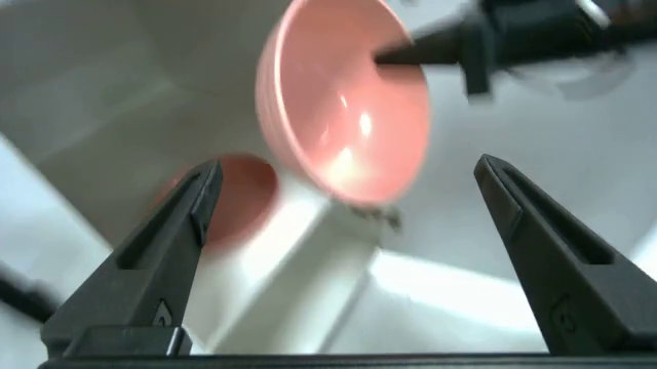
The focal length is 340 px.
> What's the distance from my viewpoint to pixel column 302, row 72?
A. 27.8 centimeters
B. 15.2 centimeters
A.
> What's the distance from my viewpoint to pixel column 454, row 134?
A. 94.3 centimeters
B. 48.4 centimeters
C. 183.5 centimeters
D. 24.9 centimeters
B.
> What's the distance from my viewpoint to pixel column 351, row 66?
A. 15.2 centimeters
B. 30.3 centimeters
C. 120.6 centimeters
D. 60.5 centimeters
B.
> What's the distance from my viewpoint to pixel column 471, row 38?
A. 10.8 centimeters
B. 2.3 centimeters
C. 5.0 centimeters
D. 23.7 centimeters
D.
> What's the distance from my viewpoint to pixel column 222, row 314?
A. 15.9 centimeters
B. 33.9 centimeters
B.
